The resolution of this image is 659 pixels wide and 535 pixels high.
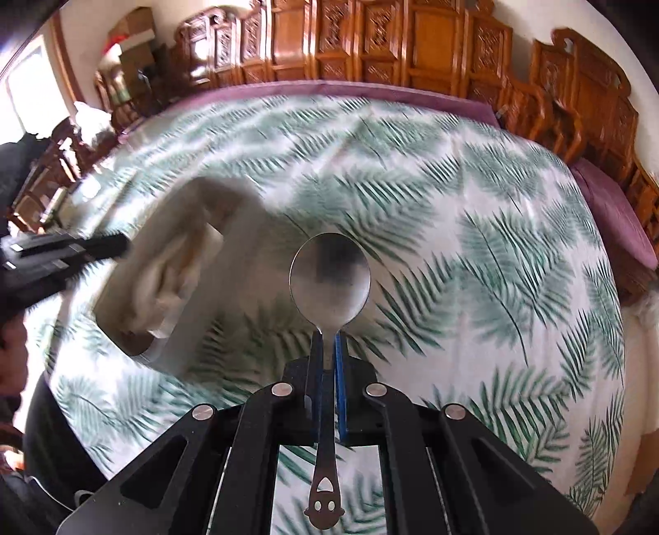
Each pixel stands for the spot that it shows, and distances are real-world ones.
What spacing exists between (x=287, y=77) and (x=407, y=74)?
2.040ft

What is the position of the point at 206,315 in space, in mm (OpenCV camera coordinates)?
(-107, 34, 205)

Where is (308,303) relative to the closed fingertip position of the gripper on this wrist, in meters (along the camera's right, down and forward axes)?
(-0.012, -0.023, 0.009)

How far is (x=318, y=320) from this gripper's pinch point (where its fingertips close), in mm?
16

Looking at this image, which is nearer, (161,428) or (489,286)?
(161,428)

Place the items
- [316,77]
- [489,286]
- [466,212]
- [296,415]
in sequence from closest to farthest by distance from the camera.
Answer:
[296,415]
[489,286]
[466,212]
[316,77]

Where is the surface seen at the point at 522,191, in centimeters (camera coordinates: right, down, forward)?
(30.0, -13.3, 29.1)

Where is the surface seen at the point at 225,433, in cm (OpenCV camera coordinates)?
(-3.3, 5.0, 6.5)

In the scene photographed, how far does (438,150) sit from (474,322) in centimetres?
29.3

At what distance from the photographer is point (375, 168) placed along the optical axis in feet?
1.059

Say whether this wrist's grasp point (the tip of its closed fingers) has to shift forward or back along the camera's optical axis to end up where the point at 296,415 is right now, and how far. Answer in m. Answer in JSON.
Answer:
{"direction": "back", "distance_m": 0.059}

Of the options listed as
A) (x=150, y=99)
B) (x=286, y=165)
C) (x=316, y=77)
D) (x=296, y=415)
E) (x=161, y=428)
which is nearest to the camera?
(x=296, y=415)

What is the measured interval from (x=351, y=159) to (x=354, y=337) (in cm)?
25.7

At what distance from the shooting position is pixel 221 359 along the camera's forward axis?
0.200 metres

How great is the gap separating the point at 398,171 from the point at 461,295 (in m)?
0.195

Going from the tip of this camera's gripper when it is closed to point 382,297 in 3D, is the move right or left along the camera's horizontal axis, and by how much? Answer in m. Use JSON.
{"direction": "right", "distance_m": 0.046}

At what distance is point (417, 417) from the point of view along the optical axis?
0.064m

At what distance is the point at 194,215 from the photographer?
0.291 meters

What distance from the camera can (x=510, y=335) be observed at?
187 millimetres

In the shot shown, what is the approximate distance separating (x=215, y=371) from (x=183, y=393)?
0.040m

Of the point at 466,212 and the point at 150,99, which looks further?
the point at 150,99

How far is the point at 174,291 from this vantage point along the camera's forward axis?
23.7 centimetres

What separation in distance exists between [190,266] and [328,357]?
209 mm

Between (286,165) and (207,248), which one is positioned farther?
(286,165)

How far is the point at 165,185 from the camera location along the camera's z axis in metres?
0.363

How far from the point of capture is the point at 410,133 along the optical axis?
0.380m

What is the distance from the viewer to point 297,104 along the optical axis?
49.0cm
